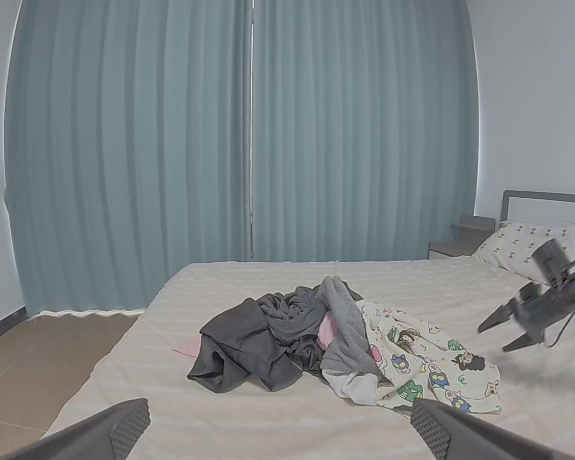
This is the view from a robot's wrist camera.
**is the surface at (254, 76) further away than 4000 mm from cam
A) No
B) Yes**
A)

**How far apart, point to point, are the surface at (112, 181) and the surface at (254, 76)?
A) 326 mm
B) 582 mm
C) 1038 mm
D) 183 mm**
C)

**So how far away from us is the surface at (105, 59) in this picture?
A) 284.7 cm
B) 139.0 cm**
B)

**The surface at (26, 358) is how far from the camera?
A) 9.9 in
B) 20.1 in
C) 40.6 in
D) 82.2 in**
C)

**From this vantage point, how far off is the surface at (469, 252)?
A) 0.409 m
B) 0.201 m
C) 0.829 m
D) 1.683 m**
D)

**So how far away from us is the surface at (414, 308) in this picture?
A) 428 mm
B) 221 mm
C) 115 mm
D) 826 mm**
D)

